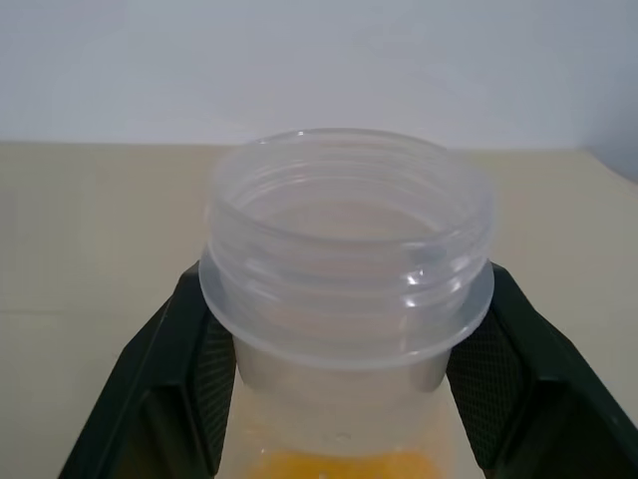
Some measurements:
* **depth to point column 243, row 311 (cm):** 6.6
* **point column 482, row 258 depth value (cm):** 7.4
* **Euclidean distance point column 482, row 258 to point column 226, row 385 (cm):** 5.3
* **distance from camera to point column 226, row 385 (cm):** 7.0
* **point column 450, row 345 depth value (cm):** 6.5
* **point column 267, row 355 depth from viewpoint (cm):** 6.4
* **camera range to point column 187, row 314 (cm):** 6.4
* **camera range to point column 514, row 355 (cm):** 6.1
